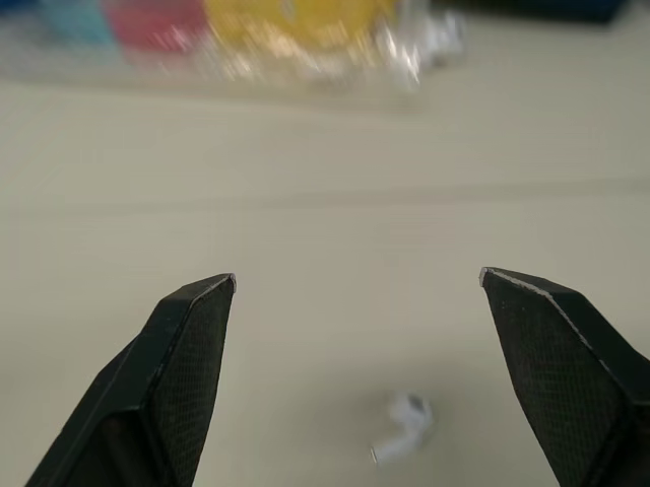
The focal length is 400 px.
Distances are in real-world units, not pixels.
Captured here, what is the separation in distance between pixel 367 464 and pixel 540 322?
2.81 inches

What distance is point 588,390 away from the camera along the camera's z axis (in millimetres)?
63

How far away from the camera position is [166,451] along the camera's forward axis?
2.41 inches

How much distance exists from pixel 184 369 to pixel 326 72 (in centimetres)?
29.5

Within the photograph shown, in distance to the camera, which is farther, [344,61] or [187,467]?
[344,61]

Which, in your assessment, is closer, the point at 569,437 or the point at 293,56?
the point at 569,437

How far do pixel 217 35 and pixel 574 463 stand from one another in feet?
1.271

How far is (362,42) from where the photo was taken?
0.321 m

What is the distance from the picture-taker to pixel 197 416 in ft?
0.239

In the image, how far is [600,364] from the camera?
0.060 metres

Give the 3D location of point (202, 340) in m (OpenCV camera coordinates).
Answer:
(-0.024, 0.019, 0.077)

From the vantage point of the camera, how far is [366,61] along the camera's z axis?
0.317m

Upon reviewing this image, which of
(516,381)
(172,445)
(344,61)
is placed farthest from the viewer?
(344,61)

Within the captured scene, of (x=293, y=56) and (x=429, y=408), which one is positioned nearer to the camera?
(x=429, y=408)

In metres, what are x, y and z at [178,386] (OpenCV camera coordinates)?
(-0.025, 0.024, 0.066)

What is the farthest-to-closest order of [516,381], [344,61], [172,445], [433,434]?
[344,61], [433,434], [516,381], [172,445]

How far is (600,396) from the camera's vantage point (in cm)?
6.0

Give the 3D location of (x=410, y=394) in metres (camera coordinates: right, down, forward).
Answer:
(0.027, 0.049, 0.128)

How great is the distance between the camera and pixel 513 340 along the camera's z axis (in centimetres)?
8.7

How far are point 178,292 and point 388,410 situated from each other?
8.1cm

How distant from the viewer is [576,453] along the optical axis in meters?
0.065

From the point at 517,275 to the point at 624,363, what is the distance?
0.105 ft
